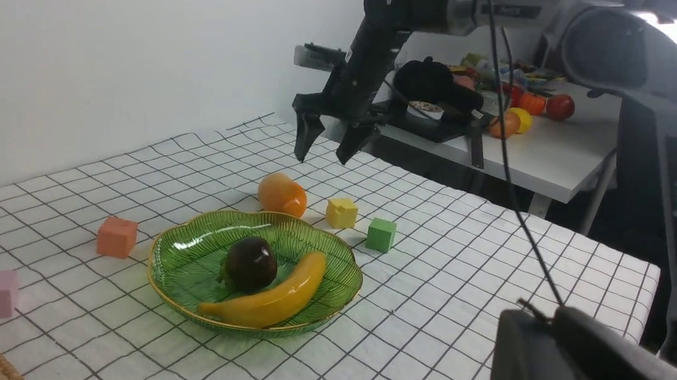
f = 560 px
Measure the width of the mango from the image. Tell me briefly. Around 76 millimeters across.
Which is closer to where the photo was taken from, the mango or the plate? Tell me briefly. the plate
